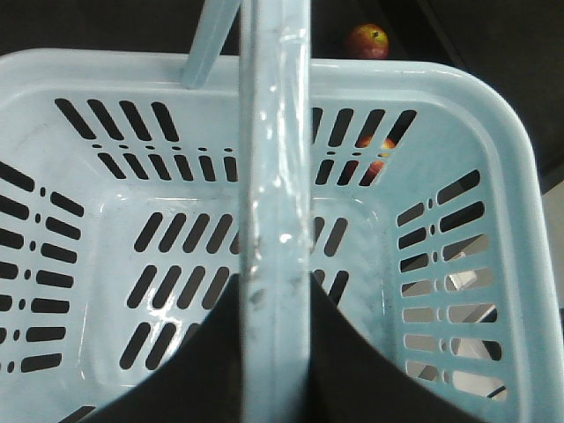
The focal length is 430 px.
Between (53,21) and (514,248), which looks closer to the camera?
(514,248)

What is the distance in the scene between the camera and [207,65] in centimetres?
19.5

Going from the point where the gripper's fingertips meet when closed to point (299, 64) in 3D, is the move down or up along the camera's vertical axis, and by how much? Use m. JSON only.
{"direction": "up", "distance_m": 0.059}

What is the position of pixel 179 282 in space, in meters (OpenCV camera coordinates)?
(-0.068, 0.063, 0.323)

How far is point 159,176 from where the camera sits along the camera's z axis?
320 mm

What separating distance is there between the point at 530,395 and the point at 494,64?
2.164 feet

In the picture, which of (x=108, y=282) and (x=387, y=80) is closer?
(x=387, y=80)

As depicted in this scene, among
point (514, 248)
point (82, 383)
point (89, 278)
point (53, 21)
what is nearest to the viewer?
point (514, 248)

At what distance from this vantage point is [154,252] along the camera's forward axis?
1.076 feet

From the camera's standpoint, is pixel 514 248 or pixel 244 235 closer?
pixel 244 235

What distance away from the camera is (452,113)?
218 mm

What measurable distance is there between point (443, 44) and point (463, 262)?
2.100ft

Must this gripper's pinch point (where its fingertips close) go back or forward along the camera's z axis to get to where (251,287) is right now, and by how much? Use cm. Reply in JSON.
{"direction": "back", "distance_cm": 4.1}

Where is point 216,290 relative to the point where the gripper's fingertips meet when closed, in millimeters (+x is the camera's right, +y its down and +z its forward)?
(-41, 39, 207)

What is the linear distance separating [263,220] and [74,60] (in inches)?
6.87

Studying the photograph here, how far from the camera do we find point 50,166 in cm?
26.5

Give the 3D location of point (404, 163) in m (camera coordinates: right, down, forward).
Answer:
(0.085, -0.023, 0.274)

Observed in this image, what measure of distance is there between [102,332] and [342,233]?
0.191 meters

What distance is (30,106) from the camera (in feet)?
0.744

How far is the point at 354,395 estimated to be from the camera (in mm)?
63

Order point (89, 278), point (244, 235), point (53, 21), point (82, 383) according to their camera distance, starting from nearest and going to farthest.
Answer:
point (244, 235) < point (82, 383) < point (89, 278) < point (53, 21)

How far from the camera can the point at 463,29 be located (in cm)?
78.8

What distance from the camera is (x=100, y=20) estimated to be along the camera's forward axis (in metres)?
0.611

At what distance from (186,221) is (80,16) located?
432mm

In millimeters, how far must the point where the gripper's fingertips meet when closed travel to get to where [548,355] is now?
129

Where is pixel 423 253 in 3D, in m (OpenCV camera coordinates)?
(0.100, 0.035, 0.281)

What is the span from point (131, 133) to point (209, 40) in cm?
10.5
